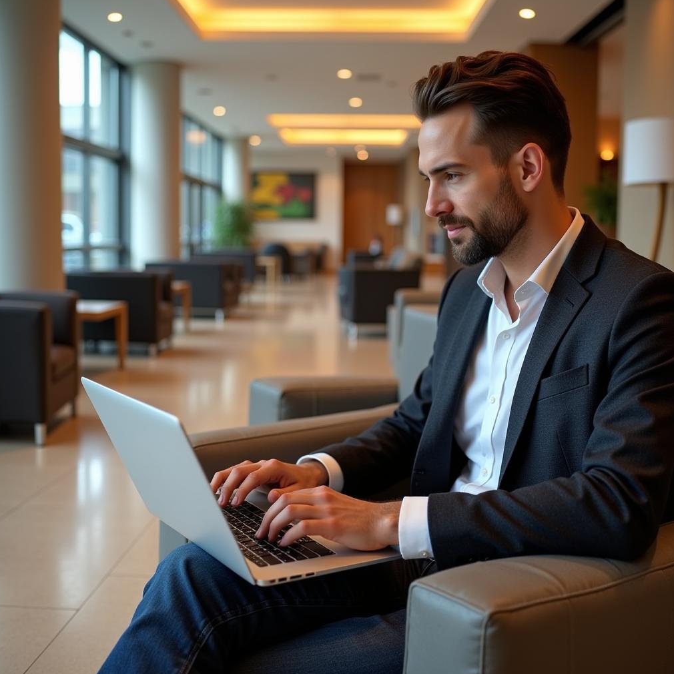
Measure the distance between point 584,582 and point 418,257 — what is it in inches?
368

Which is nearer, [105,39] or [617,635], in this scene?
[617,635]

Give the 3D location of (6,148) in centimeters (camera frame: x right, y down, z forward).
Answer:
(-243, -139, 606)

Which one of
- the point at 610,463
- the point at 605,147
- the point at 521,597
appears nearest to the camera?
the point at 521,597

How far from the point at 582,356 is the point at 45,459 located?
341 centimetres

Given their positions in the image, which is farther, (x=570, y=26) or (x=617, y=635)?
(x=570, y=26)

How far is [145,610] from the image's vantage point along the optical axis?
1.27 metres

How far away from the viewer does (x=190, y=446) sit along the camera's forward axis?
1087 millimetres

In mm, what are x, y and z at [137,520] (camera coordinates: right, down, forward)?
(-785, 722, 3241)

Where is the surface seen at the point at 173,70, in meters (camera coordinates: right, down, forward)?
(-2.17, -3.55, 10.98)

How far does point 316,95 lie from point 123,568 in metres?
11.7

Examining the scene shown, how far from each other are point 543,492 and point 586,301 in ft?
1.13

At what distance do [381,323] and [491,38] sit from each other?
3499 millimetres

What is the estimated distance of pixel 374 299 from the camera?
9.59m

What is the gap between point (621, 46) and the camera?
33.3 ft

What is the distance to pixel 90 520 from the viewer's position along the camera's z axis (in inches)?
128

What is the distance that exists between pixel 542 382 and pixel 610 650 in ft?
1.45

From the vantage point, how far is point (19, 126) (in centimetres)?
610

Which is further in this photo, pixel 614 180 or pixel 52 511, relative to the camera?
pixel 614 180

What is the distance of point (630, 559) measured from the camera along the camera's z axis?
116 centimetres

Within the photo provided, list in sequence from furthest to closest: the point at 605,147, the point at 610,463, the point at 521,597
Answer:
the point at 605,147 → the point at 610,463 → the point at 521,597

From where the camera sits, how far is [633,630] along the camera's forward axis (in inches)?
44.2

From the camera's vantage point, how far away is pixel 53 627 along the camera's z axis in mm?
2284
